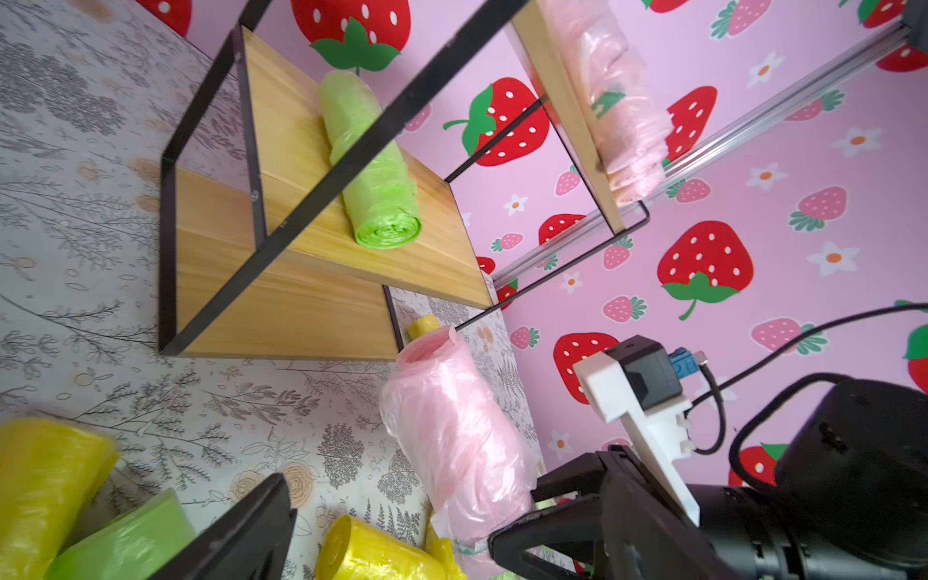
Query: From the camera's viewpoint, does the yellow plastic roll near 362,554 sit closer or farther than the pink roll near 465,450?
Result: Farther.
Query: Does a forward move of 0.08 m take the gripper's fingertips past the green roll near 382,206? Yes or no?
Result: No.
Query: Based on the image, should the gripper go right or left to steer clear of the yellow plastic roll near 362,554?
Result: Right.
Query: Which lateral direction increases the gripper's distance from the green roll near 382,206?
Result: Right.
Query: To get to the green roll near 382,206, does the pink roll near 465,450 need to travel up or down in the frame?
Result: Up.
Query: To be placed on the green roll near 382,206, does the yellow plastic roll near 362,554 have to go down or up in the frame?
Result: Up.
